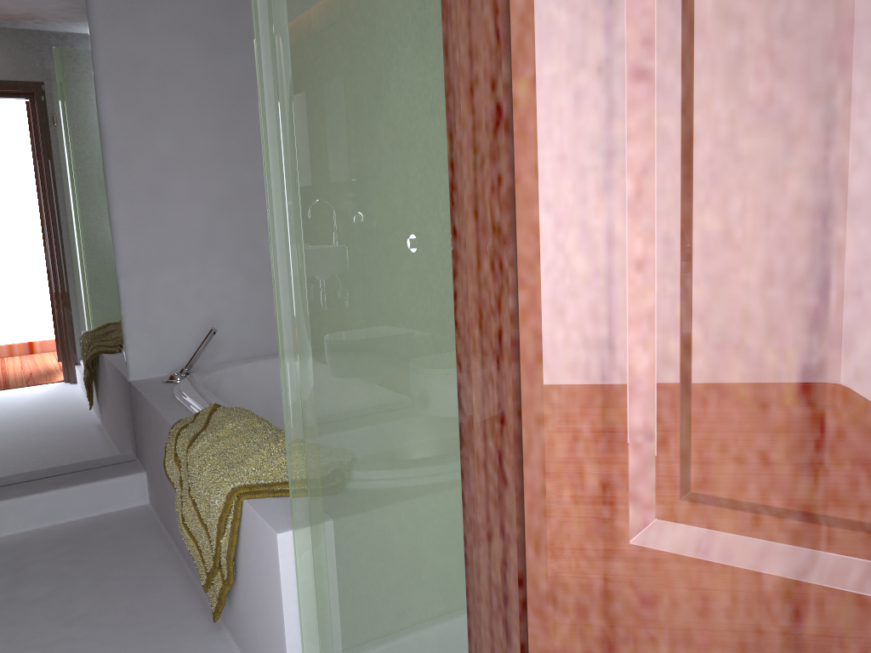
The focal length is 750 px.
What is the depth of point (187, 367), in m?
2.90
